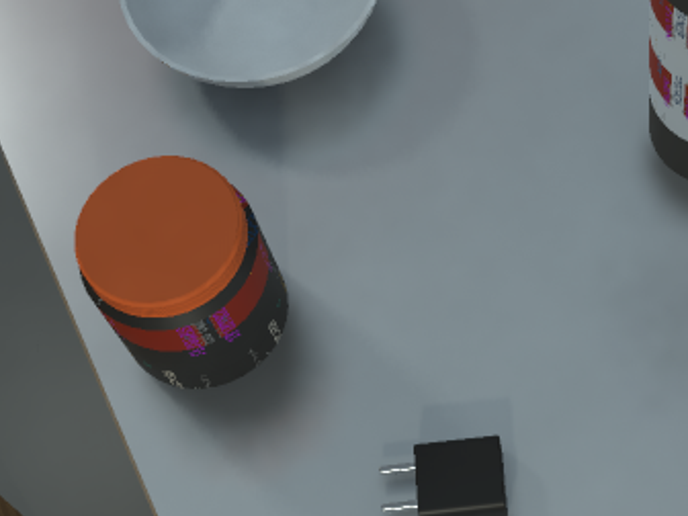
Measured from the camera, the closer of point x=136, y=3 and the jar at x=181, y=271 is the jar at x=181, y=271.
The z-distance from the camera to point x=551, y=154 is 88.3cm.
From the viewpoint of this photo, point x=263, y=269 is 80.8cm away.
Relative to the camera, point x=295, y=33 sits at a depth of 93.7cm.
